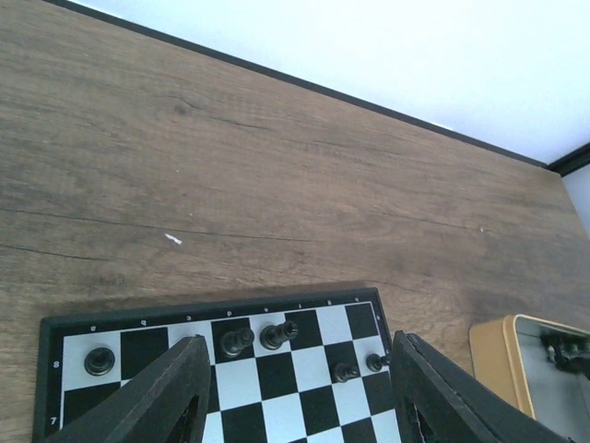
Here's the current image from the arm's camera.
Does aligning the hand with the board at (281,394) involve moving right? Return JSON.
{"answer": false}

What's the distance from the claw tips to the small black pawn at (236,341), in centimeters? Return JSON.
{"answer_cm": 18.6}

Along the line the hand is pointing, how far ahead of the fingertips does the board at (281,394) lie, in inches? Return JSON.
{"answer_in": 4.9}

